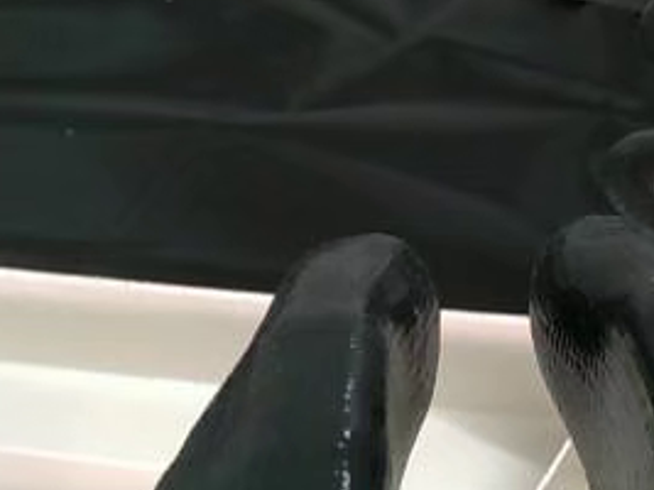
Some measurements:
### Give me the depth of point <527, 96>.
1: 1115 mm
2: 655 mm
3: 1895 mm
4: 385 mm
4

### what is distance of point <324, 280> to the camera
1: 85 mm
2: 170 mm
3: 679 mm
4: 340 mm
1

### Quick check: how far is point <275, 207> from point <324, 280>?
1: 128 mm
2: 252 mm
2

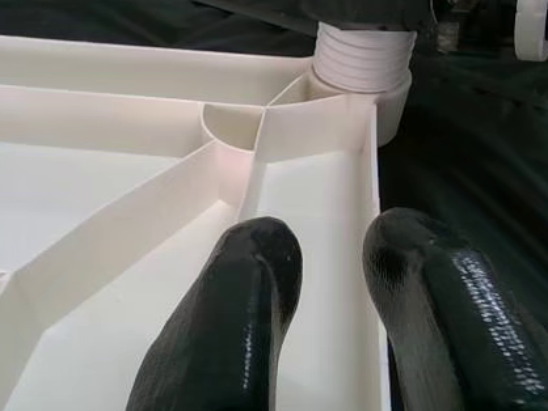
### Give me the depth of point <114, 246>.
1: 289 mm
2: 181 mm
2

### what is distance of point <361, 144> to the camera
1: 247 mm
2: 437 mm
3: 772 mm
1

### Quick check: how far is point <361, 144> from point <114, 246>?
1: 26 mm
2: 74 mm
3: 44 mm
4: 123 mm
4

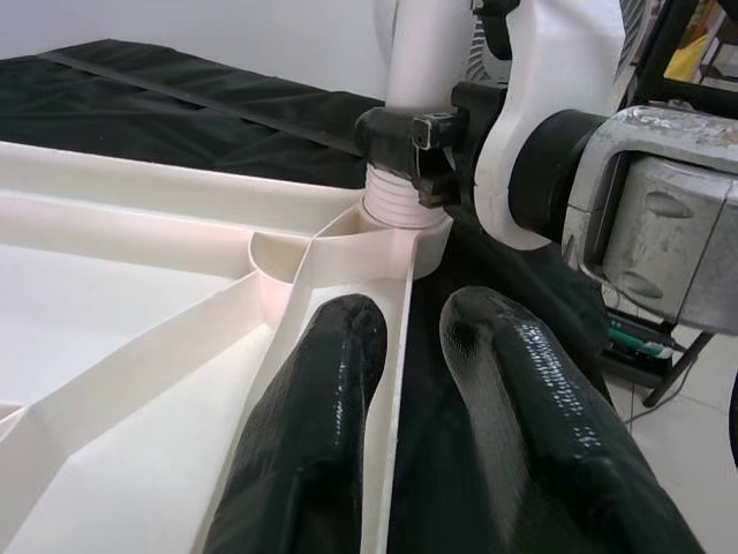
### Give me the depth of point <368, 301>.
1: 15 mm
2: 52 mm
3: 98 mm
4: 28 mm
3

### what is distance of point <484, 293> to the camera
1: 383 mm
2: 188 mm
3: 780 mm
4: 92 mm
4

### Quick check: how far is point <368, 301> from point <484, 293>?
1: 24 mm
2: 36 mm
1

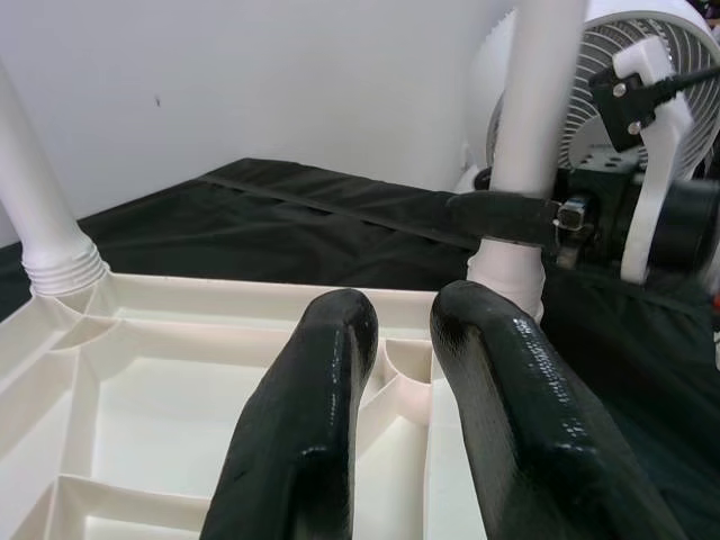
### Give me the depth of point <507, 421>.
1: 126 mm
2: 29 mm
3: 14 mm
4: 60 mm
4

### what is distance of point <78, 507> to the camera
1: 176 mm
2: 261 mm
1

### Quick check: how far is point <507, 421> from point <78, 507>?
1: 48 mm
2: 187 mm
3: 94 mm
2

